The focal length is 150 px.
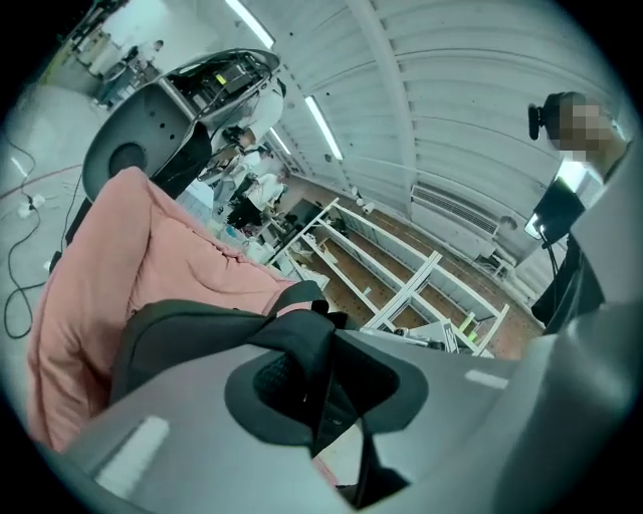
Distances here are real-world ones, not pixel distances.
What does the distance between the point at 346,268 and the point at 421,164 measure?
2109 millimetres

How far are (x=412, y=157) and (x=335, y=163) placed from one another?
89.86 inches

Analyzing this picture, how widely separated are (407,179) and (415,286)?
5.159 ft

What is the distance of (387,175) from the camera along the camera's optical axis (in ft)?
8.190

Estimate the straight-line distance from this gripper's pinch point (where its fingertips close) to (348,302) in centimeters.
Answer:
249.6

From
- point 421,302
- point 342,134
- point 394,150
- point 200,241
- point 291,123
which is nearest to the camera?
point 200,241

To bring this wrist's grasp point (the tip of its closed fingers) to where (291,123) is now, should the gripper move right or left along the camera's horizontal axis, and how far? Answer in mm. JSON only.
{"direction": "left", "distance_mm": 780}

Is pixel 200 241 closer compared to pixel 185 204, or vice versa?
pixel 200 241

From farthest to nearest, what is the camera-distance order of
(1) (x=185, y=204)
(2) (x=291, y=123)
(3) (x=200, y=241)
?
(2) (x=291, y=123), (1) (x=185, y=204), (3) (x=200, y=241)

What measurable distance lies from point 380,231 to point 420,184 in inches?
42.68

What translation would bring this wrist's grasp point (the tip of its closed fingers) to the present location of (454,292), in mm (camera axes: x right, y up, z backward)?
(1653, -401, -1381)

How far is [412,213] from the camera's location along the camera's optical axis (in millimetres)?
2272

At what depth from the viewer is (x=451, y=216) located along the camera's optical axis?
65.82 inches

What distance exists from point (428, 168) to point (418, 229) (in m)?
1.031

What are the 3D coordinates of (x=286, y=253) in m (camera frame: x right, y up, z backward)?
(-0.618, 0.048, -2.748)

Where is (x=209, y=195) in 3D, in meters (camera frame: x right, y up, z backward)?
(-1.025, 0.565, -1.165)

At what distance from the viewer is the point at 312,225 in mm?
2876

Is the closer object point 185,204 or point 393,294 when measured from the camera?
point 185,204

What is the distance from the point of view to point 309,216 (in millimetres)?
3392

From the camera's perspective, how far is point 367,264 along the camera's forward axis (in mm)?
2450

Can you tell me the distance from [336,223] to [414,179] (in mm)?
1490

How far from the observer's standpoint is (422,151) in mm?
1552

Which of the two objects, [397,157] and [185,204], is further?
[397,157]

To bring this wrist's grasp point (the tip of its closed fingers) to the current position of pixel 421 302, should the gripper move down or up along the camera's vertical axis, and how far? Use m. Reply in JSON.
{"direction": "down", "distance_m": 0.447}

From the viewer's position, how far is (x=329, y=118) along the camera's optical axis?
2.325m

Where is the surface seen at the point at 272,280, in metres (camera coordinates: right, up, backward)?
(-0.157, -0.081, -0.485)

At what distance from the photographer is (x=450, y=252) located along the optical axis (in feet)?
6.606
